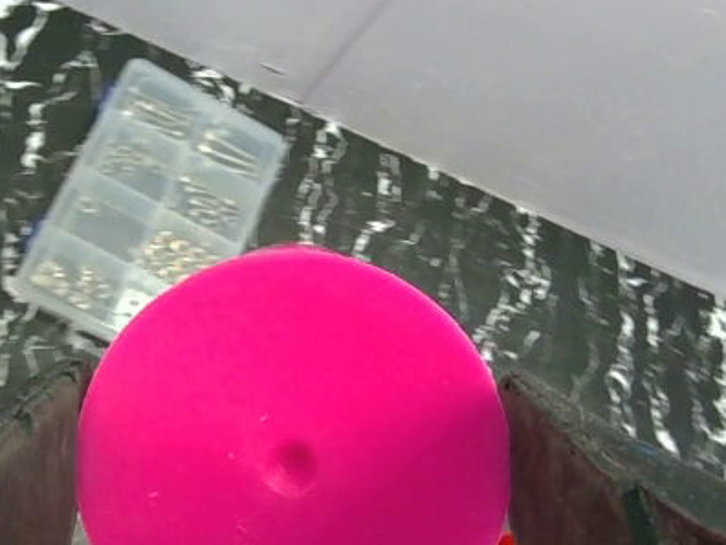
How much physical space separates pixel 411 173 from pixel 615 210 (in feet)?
0.636

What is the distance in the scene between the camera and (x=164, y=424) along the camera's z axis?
0.411 ft

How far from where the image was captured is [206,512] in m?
0.125

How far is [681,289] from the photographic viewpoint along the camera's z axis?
0.835 m

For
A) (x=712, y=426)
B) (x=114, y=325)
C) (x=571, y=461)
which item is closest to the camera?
(x=571, y=461)

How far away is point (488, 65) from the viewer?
0.605m

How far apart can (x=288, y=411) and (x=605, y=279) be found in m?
0.711

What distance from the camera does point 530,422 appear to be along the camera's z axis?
0.127 m

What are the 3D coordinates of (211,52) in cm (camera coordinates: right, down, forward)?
(-12.6, -18.2, 65.1)

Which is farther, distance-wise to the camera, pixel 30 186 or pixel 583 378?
pixel 583 378

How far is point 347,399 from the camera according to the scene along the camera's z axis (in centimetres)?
12.6

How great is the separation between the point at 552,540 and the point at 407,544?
0.023 meters

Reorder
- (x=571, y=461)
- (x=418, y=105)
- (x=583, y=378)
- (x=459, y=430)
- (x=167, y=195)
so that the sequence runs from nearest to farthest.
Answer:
1. (x=571, y=461)
2. (x=459, y=430)
3. (x=167, y=195)
4. (x=418, y=105)
5. (x=583, y=378)

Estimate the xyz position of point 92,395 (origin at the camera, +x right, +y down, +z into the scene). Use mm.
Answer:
(-45, 20, 129)

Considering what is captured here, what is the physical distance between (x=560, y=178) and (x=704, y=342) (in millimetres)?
255

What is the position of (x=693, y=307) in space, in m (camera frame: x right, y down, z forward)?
(0.337, 0.036, 0.836)

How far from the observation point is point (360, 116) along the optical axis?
0.696m

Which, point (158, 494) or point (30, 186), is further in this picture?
point (30, 186)

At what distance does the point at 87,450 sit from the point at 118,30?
57.0cm

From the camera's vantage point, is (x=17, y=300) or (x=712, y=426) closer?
(x=17, y=300)

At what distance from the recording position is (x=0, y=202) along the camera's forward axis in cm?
55.0

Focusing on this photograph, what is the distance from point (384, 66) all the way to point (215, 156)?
152 mm

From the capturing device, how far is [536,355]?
727 mm
